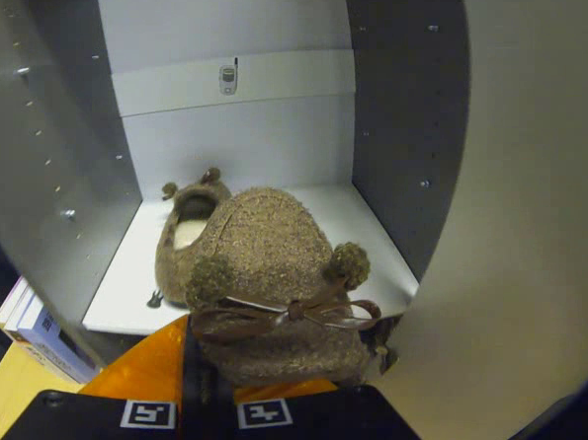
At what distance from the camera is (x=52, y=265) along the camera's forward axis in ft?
0.75

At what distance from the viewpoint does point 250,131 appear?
456 mm

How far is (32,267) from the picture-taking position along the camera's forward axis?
19.6cm

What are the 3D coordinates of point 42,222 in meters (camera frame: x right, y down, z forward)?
(-0.214, 0.010, 0.220)

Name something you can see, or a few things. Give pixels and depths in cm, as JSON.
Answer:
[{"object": "grey shoe cabinet", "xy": [35, 138], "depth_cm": 21.0}, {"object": "white bottom shelf", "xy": [124, 276], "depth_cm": 32.2}]

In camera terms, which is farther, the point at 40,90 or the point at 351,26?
the point at 351,26

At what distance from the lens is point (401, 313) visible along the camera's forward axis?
303mm

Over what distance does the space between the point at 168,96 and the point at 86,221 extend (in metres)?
0.24

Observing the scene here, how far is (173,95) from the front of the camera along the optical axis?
0.40 meters

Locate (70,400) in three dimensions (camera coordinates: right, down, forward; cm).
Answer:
(-5.5, 6.2, 6.1)

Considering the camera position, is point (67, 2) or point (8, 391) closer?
point (67, 2)

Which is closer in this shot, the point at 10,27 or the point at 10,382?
the point at 10,27

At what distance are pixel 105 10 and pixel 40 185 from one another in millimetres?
325

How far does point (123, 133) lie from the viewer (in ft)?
1.35

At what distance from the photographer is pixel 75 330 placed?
0.804ft

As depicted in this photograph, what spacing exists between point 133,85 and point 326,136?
301mm

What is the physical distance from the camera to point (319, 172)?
0.51 meters

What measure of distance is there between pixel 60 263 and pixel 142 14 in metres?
0.39
